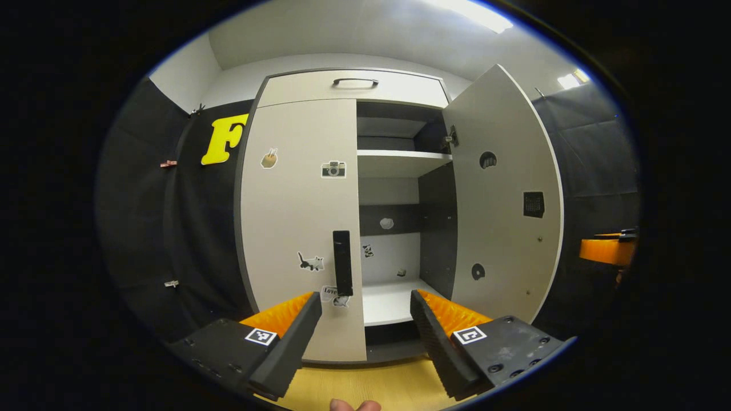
**Question:** Compute the depth of the shoe cabinet at (348, 91) in camera coordinates. In inches, please.
**Answer:** 14.5

**Question:** In the actual world, the shoe cabinet at (348, 91) is how far from the shelves at (400, 156) in inches?
**Answer:** 9.3

**Question:** is the surface at (370, 224) closer than 40 inches to the camera
**Answer:** Yep.

**Question:** So is the shelves at (400, 156) further from the camera than 30 inches, would you say?
**Answer:** Nope.

